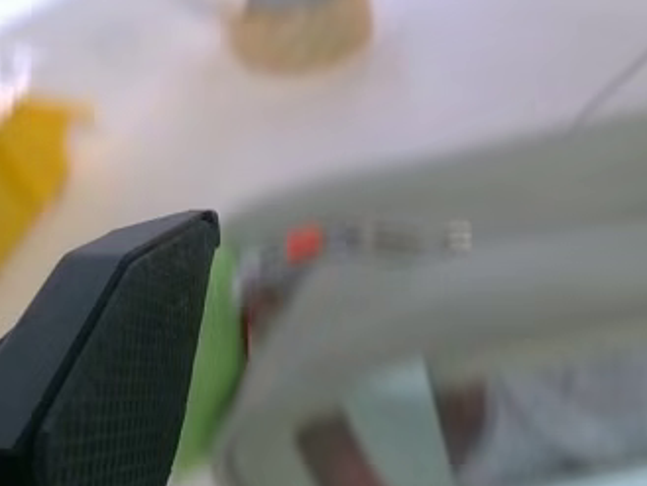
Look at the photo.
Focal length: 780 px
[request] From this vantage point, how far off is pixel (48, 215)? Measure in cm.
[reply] 48.7 centimeters from the camera.
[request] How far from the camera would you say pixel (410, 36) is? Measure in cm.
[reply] 53.9 centimeters or so.
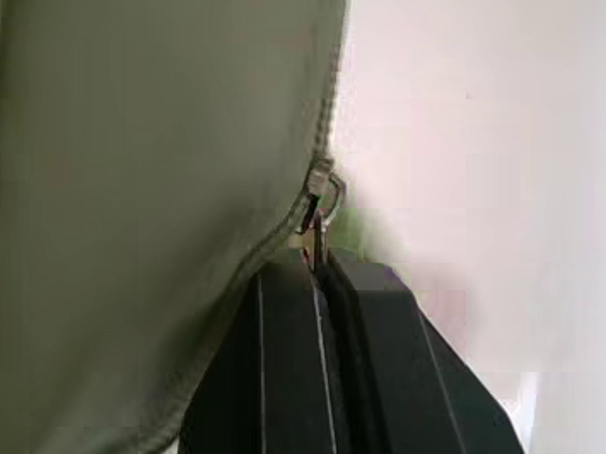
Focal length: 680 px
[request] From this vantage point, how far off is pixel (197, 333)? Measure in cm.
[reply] 8.3 centimeters from the camera.
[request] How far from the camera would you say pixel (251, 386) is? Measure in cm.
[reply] 6.3 centimeters or so.
